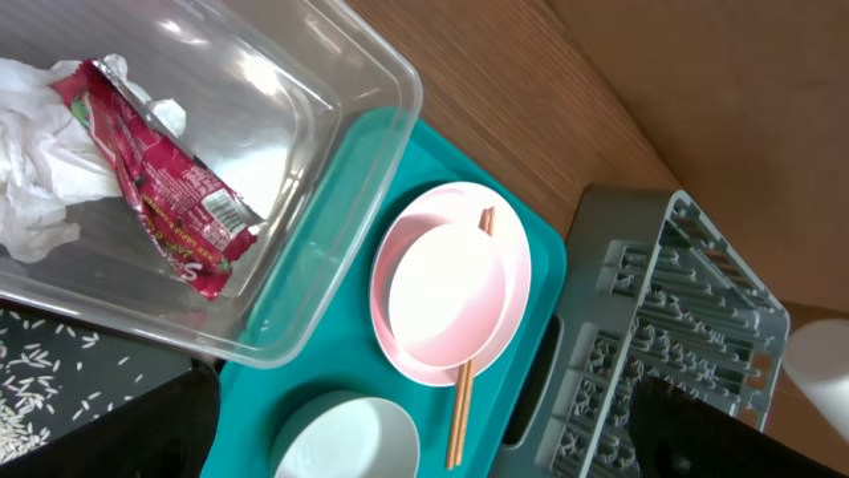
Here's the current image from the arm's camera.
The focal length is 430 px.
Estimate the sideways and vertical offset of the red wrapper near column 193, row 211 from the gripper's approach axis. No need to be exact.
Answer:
14 cm left / 3 cm down
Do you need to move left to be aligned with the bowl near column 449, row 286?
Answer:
no
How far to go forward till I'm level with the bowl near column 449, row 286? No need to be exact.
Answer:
27 cm
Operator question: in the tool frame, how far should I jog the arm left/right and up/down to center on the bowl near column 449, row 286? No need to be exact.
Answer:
2 cm right / 14 cm down
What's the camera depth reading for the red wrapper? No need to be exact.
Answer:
26 cm
